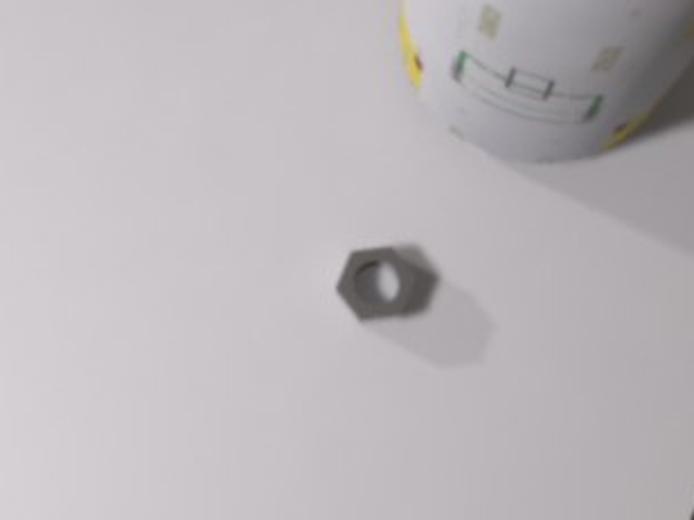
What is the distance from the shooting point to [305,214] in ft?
1.03

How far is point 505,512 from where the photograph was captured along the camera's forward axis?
0.992 ft

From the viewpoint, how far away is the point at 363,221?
0.31 m

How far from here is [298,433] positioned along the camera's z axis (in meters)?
0.30

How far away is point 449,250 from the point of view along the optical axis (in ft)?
1.02

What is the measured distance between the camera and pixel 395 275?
0.31 meters

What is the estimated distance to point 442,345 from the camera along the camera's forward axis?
30.9 centimetres
